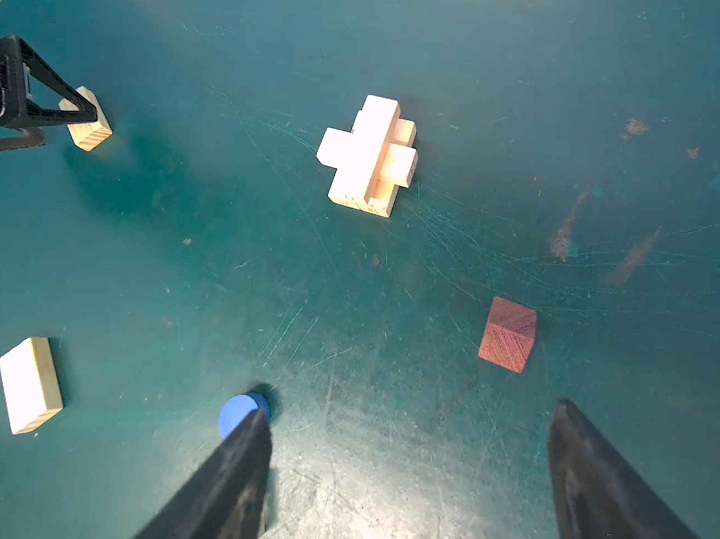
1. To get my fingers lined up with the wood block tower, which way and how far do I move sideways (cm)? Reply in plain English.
Best guess: 1.4 cm left.
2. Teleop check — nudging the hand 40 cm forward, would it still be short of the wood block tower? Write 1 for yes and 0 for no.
0
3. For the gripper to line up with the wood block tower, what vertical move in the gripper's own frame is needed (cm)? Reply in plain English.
About 0.3 cm up.
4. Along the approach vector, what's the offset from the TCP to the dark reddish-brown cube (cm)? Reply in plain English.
11.7 cm forward.
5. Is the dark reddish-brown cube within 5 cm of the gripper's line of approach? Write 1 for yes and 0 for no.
0
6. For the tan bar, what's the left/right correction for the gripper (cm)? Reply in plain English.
It's 28.4 cm left.
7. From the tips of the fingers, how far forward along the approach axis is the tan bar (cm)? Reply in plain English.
Around 29.0 cm forward.
